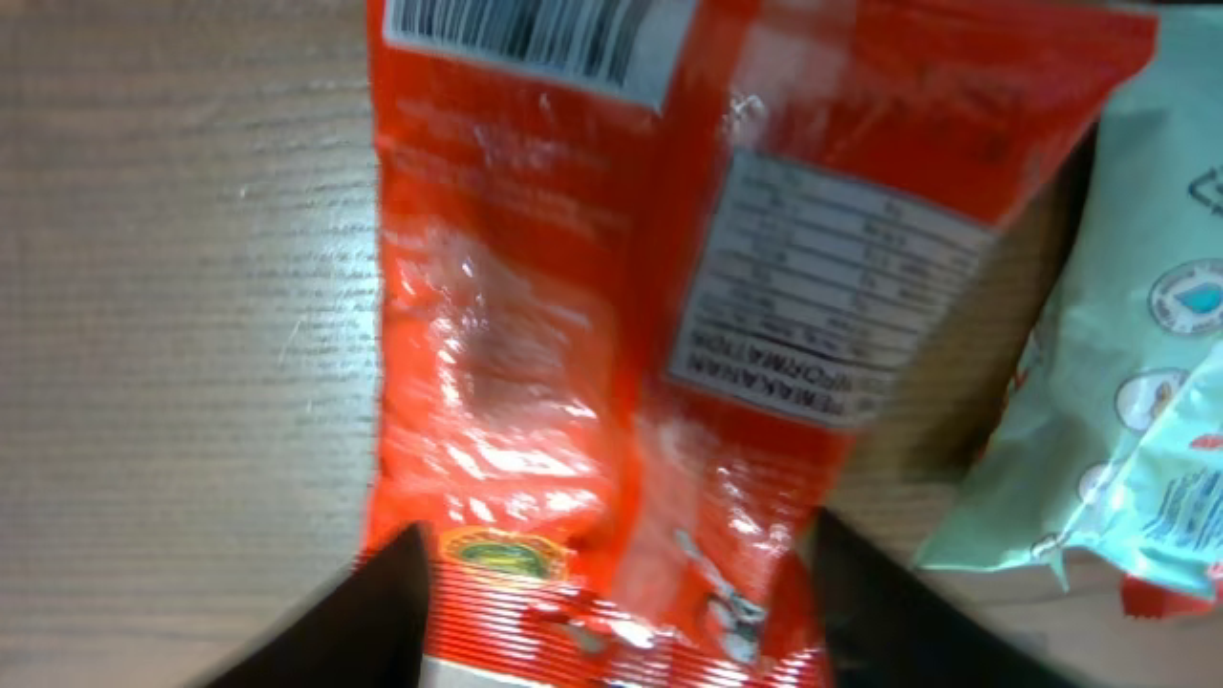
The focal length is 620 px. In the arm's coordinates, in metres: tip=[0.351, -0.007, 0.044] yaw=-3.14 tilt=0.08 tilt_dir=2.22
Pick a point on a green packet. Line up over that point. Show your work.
Green packet: pixel (1097, 474)
Going straight down, the gripper lands at: (595, 374)
Error right in the picture: about 0.106 m
Error up in the picture: about -0.011 m
Picture right, in the arm's axes = (cos(yaw), sin(yaw)) = (cos(-3.14), sin(-3.14)) = (-1.000, -0.002)
Picture up, in the arm's axes = (-sin(yaw), cos(yaw)) = (0.002, -1.000)
Move = error right * picture right + error up * picture up = 0.106 * (-1.000, -0.002) + (-0.011) * (0.002, -1.000) = (-0.106, 0.011) m
Target = tip + move = (0.351, -0.007) + (-0.106, 0.011) = (0.245, 0.004) m
Distance to move = sqrt((-0.106)^2 + 0.011^2) = 0.107 m
Lined up before moving (within 0.02 m)? 0.107 >= 0.02, so no
